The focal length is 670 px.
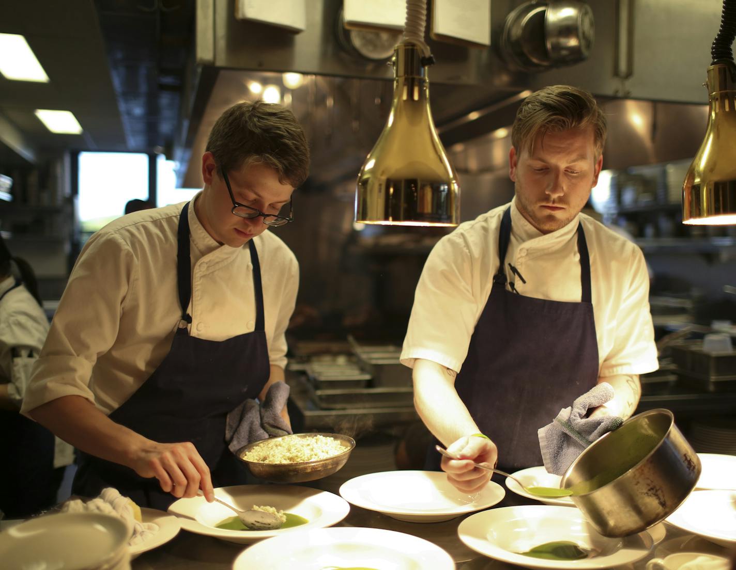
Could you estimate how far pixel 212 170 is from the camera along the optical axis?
5.47 ft

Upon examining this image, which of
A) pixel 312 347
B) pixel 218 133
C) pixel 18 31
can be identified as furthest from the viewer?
pixel 312 347

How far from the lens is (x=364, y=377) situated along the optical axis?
2916 millimetres

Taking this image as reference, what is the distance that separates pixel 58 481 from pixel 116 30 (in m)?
2.16

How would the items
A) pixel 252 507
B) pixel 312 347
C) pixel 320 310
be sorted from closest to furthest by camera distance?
pixel 252 507, pixel 312 347, pixel 320 310

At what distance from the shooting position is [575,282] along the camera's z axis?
6.19ft

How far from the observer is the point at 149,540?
1182 millimetres

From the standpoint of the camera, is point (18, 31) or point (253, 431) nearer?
point (253, 431)

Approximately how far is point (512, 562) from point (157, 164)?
6092 mm

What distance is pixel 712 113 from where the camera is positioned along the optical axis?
55.2 inches

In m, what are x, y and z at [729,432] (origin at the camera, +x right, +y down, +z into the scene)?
(1.68, 0.69, 3.11)

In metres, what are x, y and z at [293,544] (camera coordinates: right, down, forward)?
(-0.13, 0.46, 1.19)

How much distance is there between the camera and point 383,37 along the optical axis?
2.36 meters

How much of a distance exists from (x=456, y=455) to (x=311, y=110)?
83.3 inches

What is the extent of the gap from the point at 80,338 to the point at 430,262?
3.02ft

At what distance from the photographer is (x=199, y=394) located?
1.69 meters

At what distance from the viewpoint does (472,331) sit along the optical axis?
73.1 inches

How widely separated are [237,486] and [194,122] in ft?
6.30

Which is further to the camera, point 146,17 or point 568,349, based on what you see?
point 146,17

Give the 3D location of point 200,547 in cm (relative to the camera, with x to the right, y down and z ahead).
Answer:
(-31, 48, 123)

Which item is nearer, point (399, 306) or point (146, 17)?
point (146, 17)

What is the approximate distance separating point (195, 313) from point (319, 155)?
100 inches

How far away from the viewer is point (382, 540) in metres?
1.22
